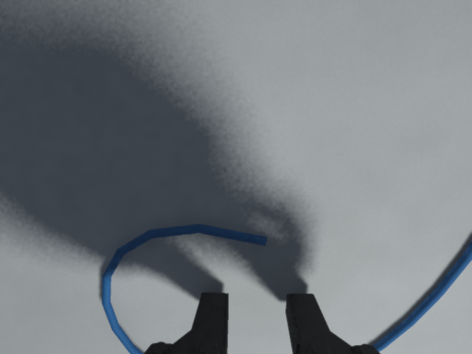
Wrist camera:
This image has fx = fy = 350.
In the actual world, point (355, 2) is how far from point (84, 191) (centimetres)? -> Approximately 10.7 centimetres
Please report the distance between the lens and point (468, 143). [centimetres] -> Approximately 11.8 centimetres
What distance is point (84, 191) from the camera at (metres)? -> Approximately 0.125 metres
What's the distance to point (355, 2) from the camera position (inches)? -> Approximately 4.0 inches
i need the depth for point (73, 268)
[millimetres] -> Approximately 138 millimetres
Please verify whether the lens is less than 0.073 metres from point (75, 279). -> No
